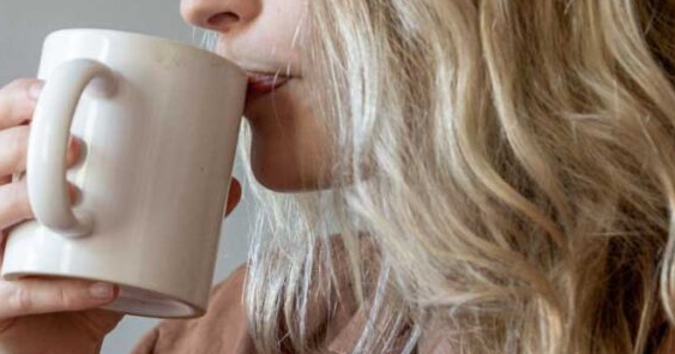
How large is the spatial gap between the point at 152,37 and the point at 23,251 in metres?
0.13

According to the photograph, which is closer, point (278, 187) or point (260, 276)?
point (278, 187)

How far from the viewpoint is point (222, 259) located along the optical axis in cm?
164

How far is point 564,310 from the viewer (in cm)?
78

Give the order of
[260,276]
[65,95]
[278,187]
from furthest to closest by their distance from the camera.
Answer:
[260,276] → [278,187] → [65,95]

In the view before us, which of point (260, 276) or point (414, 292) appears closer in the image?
point (414, 292)

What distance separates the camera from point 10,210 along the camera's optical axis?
76 cm

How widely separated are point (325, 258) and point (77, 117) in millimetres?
356

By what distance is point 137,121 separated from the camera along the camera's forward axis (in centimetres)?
74

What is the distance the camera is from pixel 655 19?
0.82 metres

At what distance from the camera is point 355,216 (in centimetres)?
88

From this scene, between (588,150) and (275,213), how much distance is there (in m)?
0.38

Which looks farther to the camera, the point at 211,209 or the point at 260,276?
the point at 260,276

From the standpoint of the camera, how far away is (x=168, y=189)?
74 cm

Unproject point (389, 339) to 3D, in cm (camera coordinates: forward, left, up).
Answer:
(97, -3, -11)

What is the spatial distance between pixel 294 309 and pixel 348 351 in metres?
0.07

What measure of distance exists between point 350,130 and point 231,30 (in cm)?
9

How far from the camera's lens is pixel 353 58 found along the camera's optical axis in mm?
813

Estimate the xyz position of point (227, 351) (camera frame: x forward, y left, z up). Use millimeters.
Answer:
(1052, 81, -127)

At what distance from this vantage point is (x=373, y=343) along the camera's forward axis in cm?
97

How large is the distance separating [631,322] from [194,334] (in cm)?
39

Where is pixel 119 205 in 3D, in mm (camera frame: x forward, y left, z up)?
(732, 111, -15)

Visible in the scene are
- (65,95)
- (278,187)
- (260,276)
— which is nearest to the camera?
(65,95)
